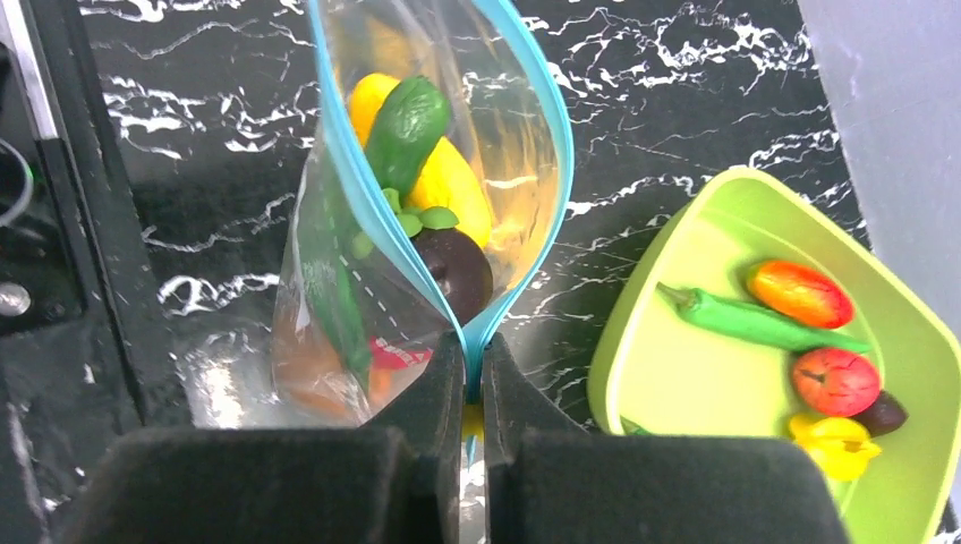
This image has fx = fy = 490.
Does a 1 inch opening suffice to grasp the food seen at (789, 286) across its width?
no
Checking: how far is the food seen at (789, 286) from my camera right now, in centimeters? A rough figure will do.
Somewhere near 45 centimeters.
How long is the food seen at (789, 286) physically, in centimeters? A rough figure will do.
About 11 centimeters, I think.
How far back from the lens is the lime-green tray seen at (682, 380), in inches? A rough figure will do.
Around 18 inches.
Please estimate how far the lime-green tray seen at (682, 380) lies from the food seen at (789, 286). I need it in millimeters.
approx 131 millimeters
